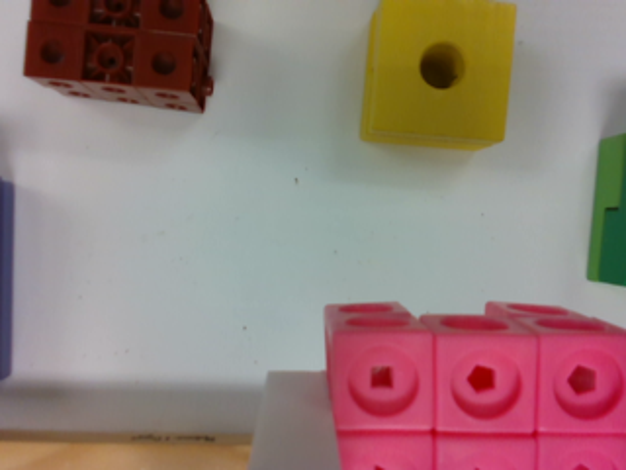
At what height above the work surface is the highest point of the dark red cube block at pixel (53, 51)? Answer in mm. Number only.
37
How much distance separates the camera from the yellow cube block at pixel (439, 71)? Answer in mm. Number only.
238
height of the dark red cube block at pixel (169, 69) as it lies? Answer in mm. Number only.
38
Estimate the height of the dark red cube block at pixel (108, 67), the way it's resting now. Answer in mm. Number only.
37
